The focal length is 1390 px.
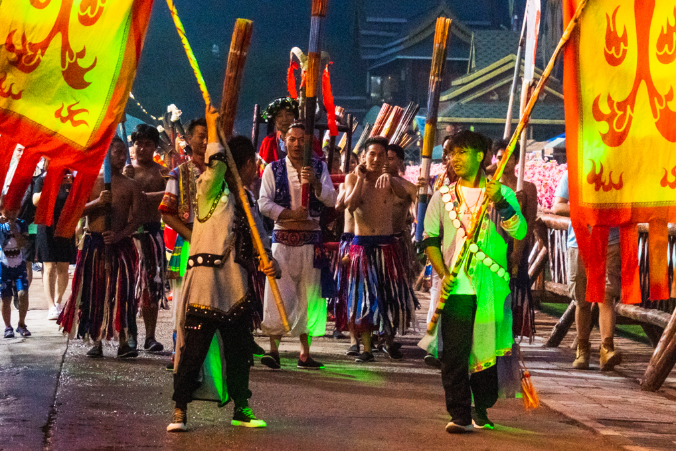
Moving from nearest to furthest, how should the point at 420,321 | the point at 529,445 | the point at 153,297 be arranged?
the point at 529,445, the point at 153,297, the point at 420,321

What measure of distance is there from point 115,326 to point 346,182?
2335 mm

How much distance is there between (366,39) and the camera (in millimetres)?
59056

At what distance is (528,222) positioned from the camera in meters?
13.6

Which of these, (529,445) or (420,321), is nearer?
(529,445)

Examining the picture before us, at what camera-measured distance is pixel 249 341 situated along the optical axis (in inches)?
334

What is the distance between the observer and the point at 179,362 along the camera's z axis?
8.29 metres

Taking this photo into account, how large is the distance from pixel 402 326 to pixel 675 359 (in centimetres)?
255

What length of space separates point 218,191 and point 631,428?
10.1ft

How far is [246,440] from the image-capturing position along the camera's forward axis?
8.00 m

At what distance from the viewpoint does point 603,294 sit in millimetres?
7752

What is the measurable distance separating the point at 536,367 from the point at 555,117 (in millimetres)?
33042

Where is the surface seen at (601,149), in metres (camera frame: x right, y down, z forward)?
(1.55, -0.45, 8.19)

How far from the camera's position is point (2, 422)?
8509 millimetres

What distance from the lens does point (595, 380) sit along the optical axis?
11.5m

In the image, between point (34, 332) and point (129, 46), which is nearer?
point (129, 46)

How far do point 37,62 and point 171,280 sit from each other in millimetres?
5158

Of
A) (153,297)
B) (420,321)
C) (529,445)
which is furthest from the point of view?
(420,321)

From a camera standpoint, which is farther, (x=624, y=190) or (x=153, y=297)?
(x=153, y=297)

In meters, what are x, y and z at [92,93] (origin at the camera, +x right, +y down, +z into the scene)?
(-1.46, -0.78, 8.23)

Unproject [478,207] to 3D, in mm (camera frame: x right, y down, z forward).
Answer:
(848, -109, 8410)

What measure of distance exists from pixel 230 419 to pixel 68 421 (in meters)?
0.99

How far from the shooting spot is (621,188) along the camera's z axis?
8.18 metres
